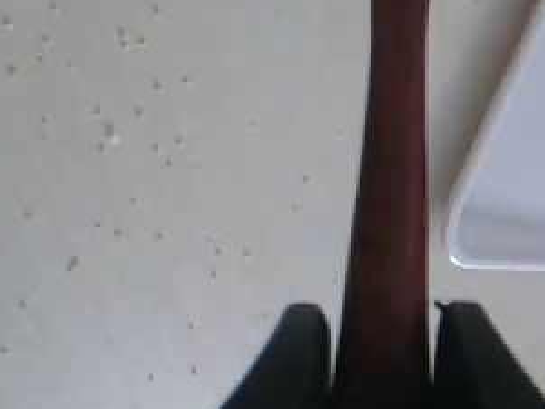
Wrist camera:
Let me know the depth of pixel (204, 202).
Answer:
It's 292 mm away.
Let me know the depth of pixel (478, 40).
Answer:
It's 327 mm away.
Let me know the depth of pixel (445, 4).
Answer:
It's 308 mm away.
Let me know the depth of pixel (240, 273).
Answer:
It's 318 mm away.
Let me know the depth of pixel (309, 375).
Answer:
It's 97 mm away.
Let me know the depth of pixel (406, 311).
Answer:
It's 103 mm away.
